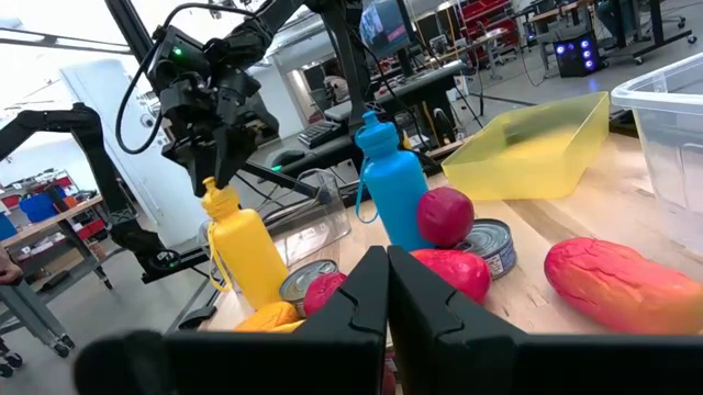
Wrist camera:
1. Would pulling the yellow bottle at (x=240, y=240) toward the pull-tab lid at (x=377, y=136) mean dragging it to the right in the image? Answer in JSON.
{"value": "yes"}
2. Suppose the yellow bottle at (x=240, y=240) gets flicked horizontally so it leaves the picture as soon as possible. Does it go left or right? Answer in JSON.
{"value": "left"}
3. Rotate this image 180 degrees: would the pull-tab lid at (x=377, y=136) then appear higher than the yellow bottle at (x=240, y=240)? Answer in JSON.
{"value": "no"}
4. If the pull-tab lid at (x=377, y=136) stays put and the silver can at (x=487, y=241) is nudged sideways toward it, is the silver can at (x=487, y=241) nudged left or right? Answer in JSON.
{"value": "left"}
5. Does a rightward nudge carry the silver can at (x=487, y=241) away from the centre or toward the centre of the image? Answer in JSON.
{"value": "away from the centre"}
